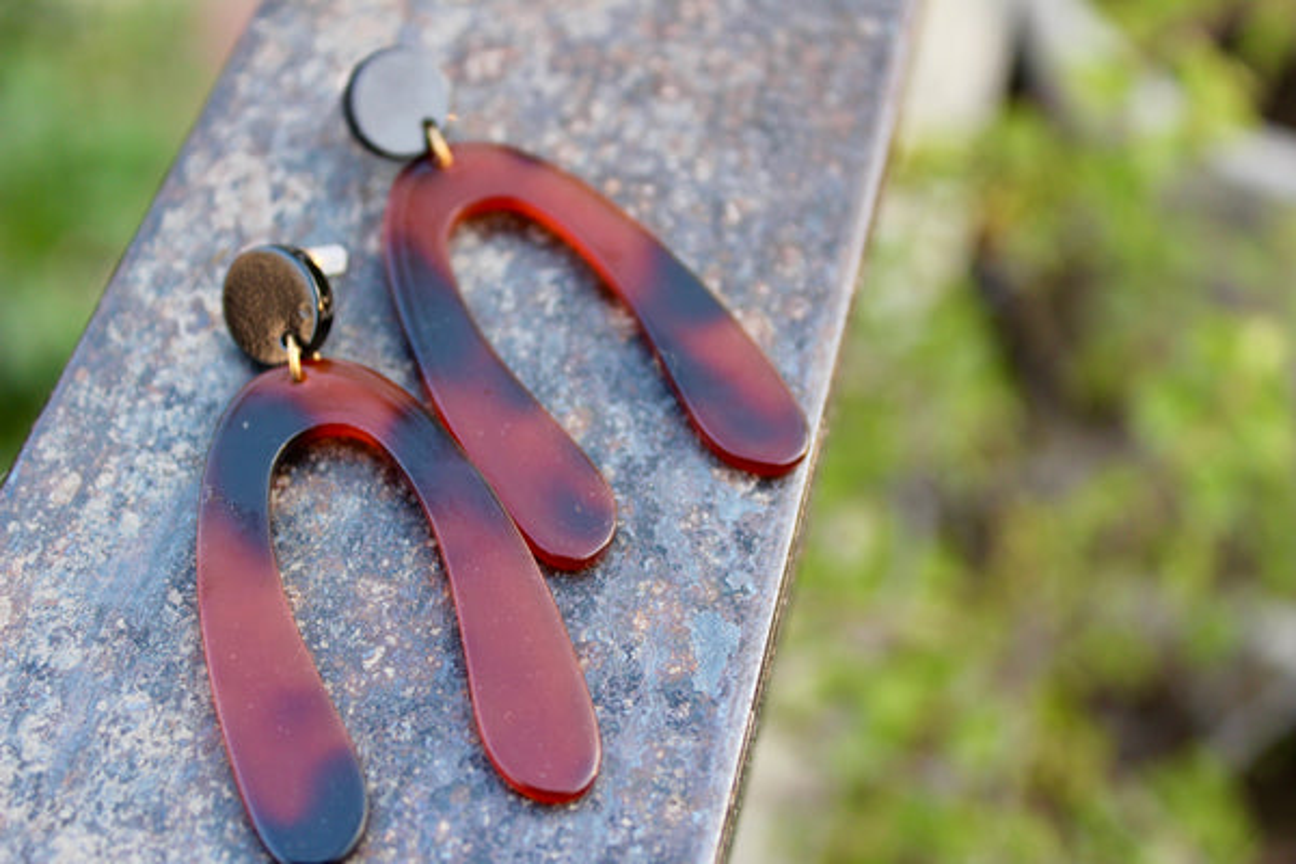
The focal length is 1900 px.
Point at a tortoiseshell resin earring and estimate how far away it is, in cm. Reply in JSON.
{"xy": [612, 251], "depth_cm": 20.3}
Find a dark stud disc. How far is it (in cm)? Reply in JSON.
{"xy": [277, 303], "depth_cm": 18.9}
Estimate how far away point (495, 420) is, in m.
0.190
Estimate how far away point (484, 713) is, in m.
0.173
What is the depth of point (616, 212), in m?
0.206
